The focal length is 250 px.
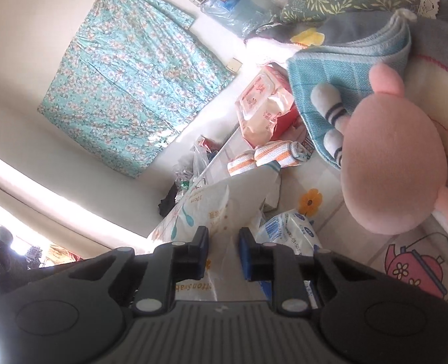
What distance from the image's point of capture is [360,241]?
0.201 meters

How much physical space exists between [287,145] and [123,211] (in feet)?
6.075

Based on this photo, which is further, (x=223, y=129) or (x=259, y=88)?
(x=223, y=129)

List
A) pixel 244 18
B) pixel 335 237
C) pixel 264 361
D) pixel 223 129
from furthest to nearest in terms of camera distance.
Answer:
1. pixel 223 129
2. pixel 244 18
3. pixel 335 237
4. pixel 264 361

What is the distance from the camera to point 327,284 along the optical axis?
0.070 meters

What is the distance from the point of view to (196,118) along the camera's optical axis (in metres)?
1.751

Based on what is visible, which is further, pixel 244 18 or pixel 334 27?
pixel 244 18

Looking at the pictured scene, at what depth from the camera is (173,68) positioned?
1547mm

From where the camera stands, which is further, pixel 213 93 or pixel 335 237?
pixel 213 93

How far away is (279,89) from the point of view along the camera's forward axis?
378mm

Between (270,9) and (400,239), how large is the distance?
1.627 meters

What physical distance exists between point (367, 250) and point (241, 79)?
5.429 feet

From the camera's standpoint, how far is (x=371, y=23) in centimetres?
19.4

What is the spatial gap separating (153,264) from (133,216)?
200.3 cm

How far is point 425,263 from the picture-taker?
0.444 feet

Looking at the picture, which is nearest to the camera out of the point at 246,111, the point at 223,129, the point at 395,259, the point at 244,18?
the point at 395,259

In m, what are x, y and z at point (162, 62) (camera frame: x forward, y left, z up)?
(1.522, 0.420, 0.812)

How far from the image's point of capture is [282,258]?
8.6cm

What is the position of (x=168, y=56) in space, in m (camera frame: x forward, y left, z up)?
(1.507, 0.371, 0.851)

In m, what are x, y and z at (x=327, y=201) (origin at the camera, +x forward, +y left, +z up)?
(0.259, -0.116, -0.022)

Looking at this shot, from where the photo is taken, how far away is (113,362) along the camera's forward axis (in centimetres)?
3.7

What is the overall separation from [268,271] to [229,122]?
5.796ft

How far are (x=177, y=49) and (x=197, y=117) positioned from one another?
20.27 inches
